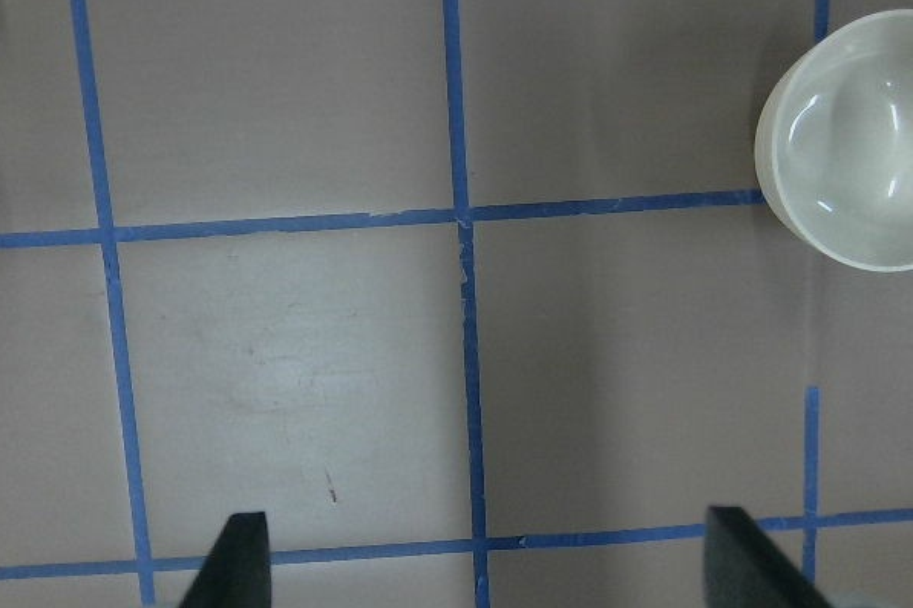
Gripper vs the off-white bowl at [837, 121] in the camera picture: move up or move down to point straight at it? up
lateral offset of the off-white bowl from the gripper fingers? 10 inches right
